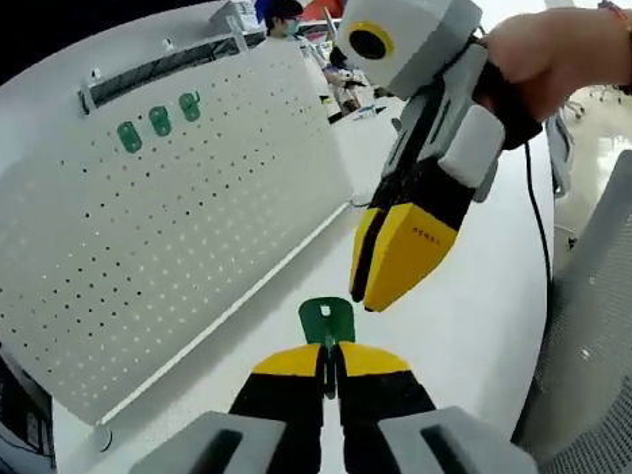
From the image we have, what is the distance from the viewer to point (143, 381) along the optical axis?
34.6 cm

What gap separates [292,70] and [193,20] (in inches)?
120.13

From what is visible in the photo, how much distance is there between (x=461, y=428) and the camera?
4.8 centimetres

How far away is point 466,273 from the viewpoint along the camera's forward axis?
0.33 m

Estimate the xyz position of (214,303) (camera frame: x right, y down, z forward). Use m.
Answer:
(-0.163, 0.108, 0.430)

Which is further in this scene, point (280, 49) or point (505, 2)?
point (505, 2)

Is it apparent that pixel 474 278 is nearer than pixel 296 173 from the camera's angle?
Yes

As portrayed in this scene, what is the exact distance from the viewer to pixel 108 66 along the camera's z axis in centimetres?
181.0

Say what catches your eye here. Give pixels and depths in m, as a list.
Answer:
- white table (478, 285): 0.309 m

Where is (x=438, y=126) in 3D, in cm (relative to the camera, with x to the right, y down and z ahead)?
(5.4, -4.8, 11.1)

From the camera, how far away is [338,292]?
0.41m

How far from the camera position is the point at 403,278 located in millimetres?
114

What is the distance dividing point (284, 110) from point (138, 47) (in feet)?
9.15

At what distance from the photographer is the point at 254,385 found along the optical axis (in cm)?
7.5

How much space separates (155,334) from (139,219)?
171 mm

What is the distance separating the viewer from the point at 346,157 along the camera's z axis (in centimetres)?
94.7

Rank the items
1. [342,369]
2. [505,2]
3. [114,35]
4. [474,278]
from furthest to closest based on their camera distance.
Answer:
[505,2]
[114,35]
[474,278]
[342,369]

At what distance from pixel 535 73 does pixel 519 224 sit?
316mm
